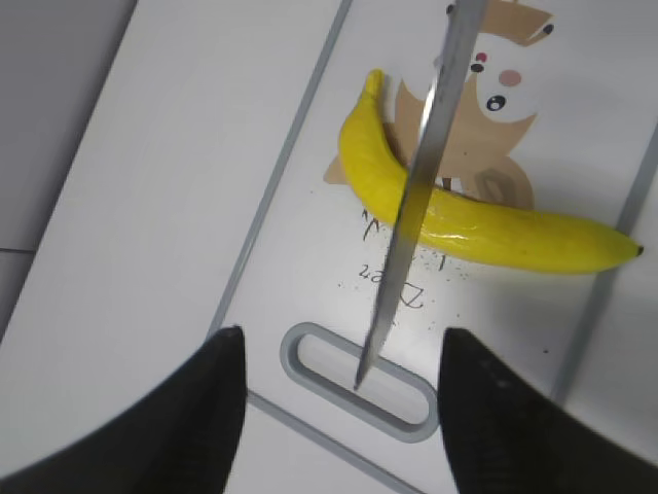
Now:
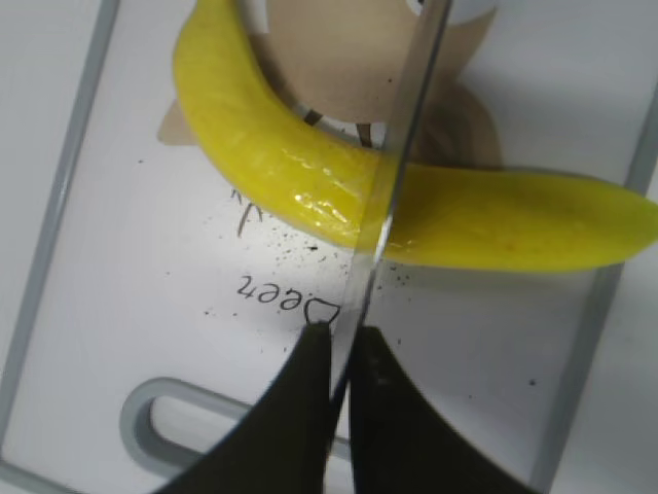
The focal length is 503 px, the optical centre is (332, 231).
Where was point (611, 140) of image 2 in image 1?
[608, 197]
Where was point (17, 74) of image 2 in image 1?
[248, 139]
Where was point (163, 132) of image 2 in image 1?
[327, 175]
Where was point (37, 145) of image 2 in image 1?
[254, 180]
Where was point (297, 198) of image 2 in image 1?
hidden
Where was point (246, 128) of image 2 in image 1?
[376, 174]
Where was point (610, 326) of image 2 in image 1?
[603, 320]
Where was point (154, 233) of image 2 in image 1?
[314, 234]
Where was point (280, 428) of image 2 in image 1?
on the gripper
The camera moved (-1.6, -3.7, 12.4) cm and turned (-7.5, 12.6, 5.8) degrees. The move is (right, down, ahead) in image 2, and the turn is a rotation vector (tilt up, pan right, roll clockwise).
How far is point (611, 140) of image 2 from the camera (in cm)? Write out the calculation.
Match in image 1: (608, 197)
Lens distortion: small
Without the rotation = (608, 197) rotated by (7.5, -12.6, -5.8) degrees = (474, 115)
Parallax in x = 474 − 611 = -137 px
Pixels from centre = 474 − 332 = 142 px
Depth = (focal length × move right − pixels from centre × move ahead) / parallax = (503 × (-1.6) − 142 × 12.4) / (-137) = (-804.8 − 1760.8) / (-137) = -2565.6 / (-137) = 18.7 cm
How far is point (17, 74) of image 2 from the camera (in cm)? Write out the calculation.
Match in image 1: (248, 139)
Lens distortion: small
Without the rotation = (248, 139) rotated by (7.5, -12.6, -5.8) degrees = (109, 76)
Parallax in x = 109 − 17 = 92 px
Pixels from centre = 109 − 332 = -223 px
Depth = (focal length × move right − pixels from centre × move ahead) / parallax = (503 × (-1.6) − (-223) × 12.4) / 92 = (-804.8 − (-2765.2)) / 92 = 1960.4 / 92 = 21.3 cm
